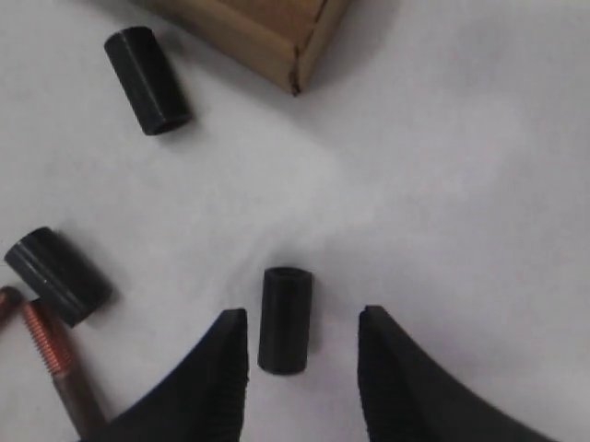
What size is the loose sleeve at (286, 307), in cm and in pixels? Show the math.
Real span ≈ 3.8 cm
Endpoints: (281, 375), (289, 267)
Span in pixels = √((289 - 281)² + (375 - 267)²) = 108 px
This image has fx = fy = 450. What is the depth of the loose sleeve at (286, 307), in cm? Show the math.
Depth = focal length · real span / span in pixels = 450 · 3.8 / 108 = 15.8 cm
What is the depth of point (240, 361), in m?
0.11
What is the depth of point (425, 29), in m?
0.17
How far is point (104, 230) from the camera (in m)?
0.17
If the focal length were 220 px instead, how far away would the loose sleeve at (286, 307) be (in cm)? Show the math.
Depth = focal length · real span / span in pixels = 220 · 3.8 / 108 = 7.7 cm
